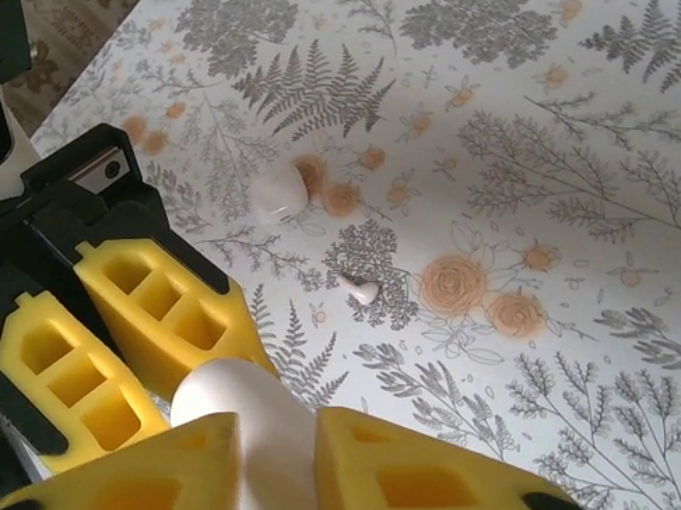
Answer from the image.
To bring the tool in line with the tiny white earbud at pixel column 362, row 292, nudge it right.
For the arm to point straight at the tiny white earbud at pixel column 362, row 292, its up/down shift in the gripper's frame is 4.8 in down.
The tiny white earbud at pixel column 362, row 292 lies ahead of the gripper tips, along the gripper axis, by 9.6 in.
